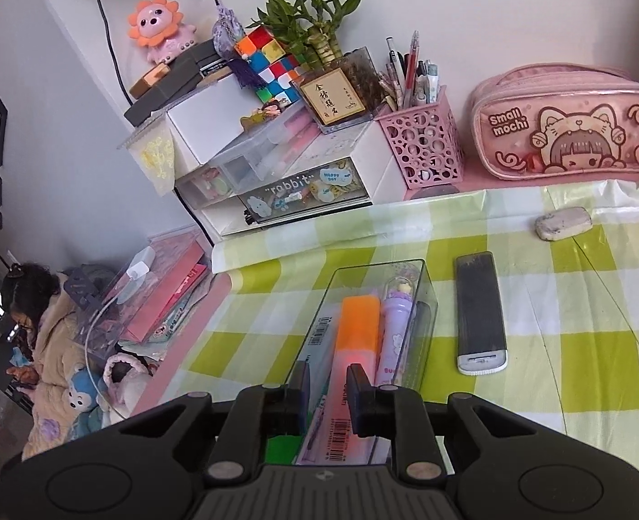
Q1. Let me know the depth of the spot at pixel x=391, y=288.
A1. Roughly 8.2 in from the viewpoint.

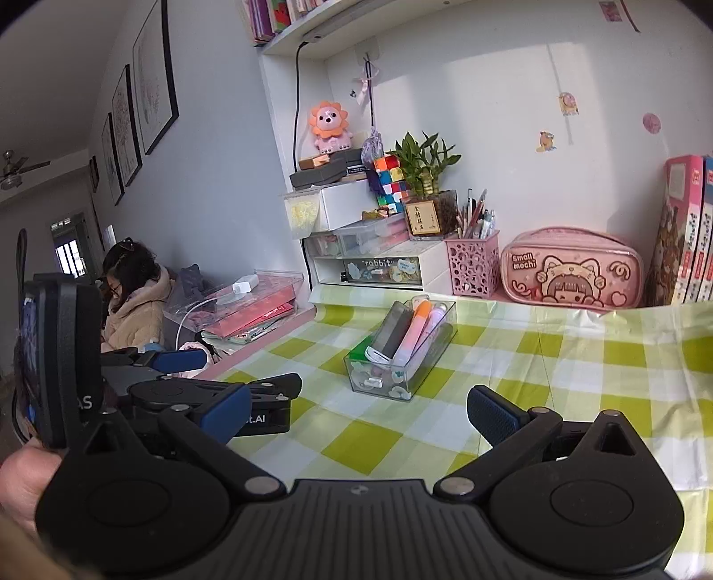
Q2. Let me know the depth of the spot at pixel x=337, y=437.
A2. Roughly 11.5 in from the viewpoint.

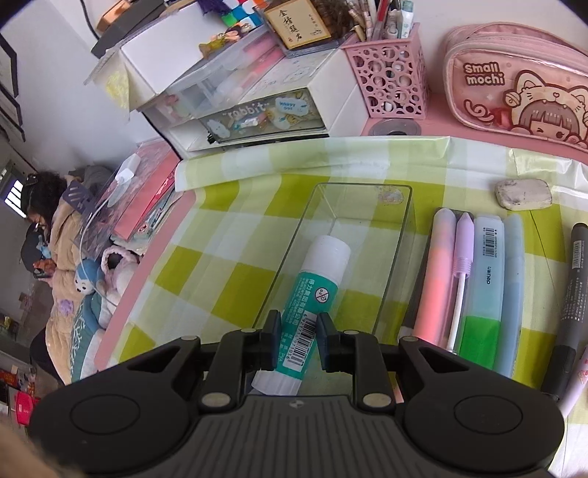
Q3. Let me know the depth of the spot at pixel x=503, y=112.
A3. Roughly 6.7 in from the viewpoint.

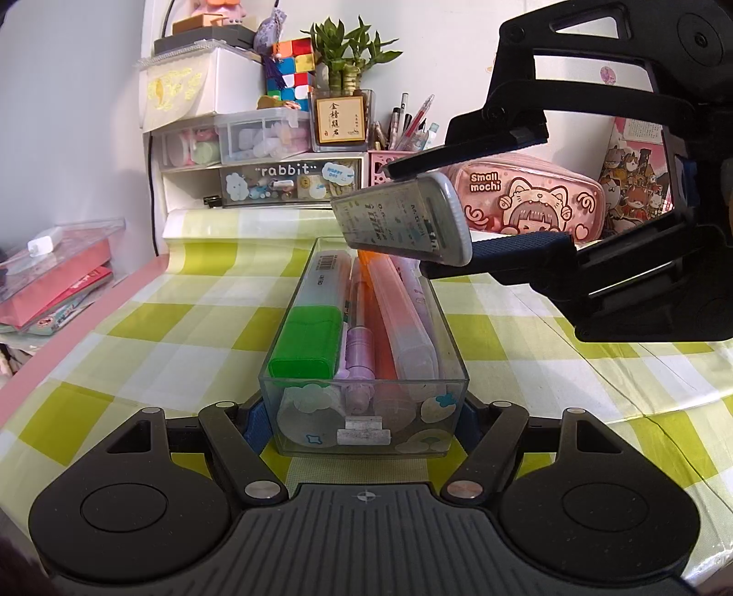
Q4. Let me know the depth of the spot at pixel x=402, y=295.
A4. Roughly 5.6 in from the viewpoint.

